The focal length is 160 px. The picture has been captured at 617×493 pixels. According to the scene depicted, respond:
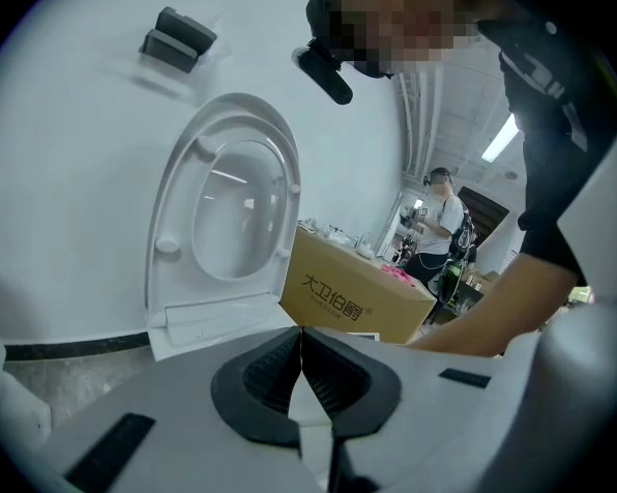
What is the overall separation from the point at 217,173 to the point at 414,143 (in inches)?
155.32

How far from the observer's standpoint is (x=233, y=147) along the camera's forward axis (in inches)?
11.83

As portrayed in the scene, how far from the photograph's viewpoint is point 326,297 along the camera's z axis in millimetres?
774

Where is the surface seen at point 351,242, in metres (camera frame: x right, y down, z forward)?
(0.353, -0.030, 1.262)

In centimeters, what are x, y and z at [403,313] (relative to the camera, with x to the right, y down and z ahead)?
(40.8, 28.5, 58.7)

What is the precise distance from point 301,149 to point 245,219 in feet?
1.91

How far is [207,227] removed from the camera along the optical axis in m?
0.31

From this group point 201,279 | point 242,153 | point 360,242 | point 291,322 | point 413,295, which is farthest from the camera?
point 360,242

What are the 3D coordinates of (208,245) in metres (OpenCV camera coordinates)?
(-0.231, -0.002, 0.323)

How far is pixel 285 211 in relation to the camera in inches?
16.61

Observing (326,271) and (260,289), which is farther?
(326,271)

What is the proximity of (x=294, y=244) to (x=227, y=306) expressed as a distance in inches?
23.27

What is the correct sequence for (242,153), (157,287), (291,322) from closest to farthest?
1. (157,287)
2. (242,153)
3. (291,322)

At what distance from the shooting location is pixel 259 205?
1.343 ft

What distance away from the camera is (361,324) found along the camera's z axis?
2.208 feet

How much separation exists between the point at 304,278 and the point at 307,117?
868 millimetres

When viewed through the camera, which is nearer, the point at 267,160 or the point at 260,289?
the point at 267,160

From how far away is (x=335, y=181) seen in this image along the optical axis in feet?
3.71

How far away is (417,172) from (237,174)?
15.744 feet

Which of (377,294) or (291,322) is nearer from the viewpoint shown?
(291,322)

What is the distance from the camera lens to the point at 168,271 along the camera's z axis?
0.23m

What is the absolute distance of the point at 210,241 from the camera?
32.6 centimetres

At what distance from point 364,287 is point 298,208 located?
0.48 meters
